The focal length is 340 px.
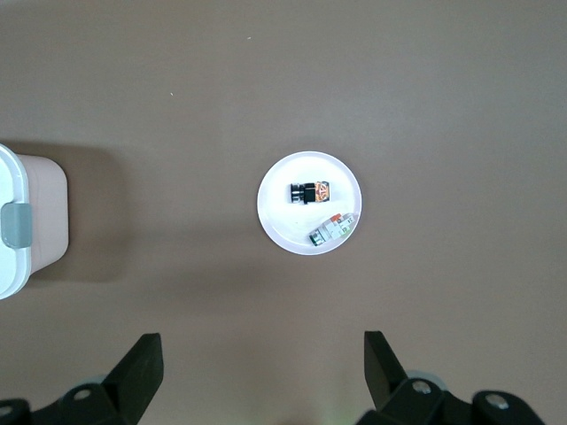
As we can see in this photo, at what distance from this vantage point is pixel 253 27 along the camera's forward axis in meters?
0.586

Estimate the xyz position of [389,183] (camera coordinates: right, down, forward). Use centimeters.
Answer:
(18.7, -5.4, 61.5)

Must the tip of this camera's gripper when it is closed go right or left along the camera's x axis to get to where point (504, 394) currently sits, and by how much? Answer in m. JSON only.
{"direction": "right", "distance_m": 0.073}

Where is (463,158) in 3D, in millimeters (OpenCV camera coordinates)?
(317, -99, 606)

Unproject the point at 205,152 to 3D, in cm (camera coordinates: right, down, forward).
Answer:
(-14.5, -11.0, 61.8)

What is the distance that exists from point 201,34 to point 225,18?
0.165 feet

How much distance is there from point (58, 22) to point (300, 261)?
602mm

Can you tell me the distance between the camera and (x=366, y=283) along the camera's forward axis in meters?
0.641

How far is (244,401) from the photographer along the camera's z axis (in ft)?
2.228

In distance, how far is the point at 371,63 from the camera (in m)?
0.589

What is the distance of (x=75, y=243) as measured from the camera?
2.118 feet

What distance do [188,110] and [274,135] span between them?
160mm

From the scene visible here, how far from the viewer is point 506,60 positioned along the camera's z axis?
582 millimetres

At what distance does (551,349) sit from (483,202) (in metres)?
0.319

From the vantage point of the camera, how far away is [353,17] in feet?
1.903

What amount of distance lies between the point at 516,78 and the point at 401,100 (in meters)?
0.200

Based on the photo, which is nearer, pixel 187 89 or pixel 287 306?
pixel 187 89

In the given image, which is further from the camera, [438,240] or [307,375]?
[307,375]

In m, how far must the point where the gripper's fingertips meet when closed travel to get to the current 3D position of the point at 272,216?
0.465

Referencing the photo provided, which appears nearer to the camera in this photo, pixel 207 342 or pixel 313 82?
pixel 313 82

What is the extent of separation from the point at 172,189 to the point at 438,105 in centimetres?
49.6

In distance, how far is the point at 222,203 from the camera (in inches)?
24.75

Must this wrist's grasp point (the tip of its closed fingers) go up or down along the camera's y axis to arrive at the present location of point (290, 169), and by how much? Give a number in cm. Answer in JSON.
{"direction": "up", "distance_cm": 13.9}

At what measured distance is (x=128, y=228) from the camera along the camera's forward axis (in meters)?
0.639

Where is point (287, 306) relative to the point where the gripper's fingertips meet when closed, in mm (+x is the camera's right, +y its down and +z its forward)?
(15, 117, 487)
